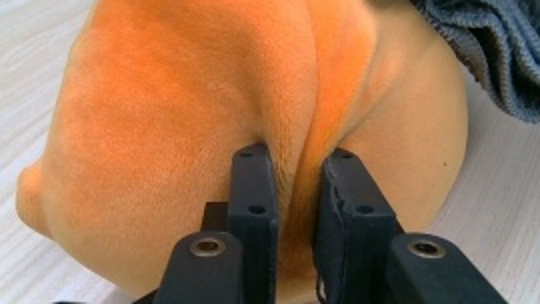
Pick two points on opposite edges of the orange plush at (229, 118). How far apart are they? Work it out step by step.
Real span ≈ 11.8 cm
Endpoints: (70, 56), (440, 202)
Span in pixels = √((440 - 70)² + (202 - 56)²) = 398 px
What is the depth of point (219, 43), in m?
0.093
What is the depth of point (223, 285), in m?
0.062
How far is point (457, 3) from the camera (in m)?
0.141
